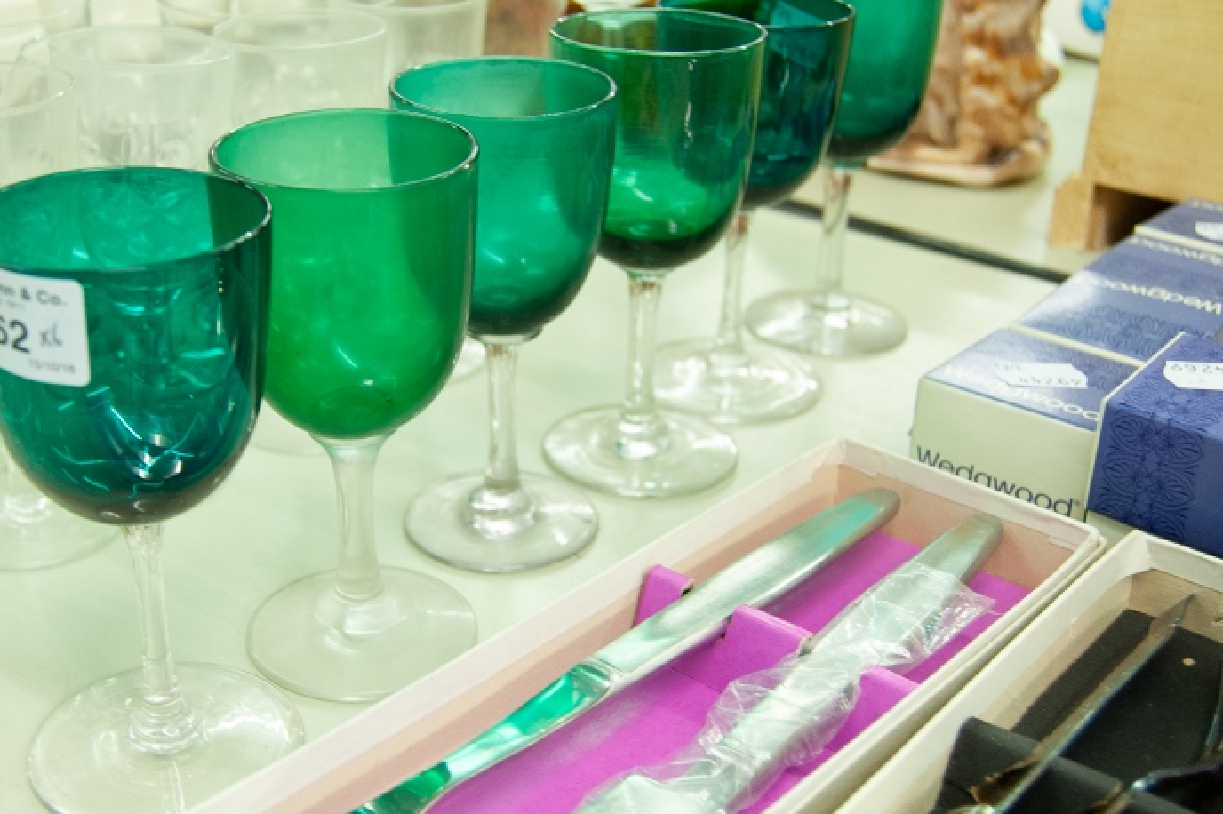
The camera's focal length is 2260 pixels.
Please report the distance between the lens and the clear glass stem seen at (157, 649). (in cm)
49.5 centimeters.
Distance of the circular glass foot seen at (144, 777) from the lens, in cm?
Looks like 49.1 centimeters.
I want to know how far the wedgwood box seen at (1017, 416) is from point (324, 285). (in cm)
~18.9 centimeters
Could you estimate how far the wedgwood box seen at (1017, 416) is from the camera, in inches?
22.0 inches, roughly.
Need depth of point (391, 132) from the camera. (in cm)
51.0 centimeters.
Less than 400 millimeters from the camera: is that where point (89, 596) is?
nope
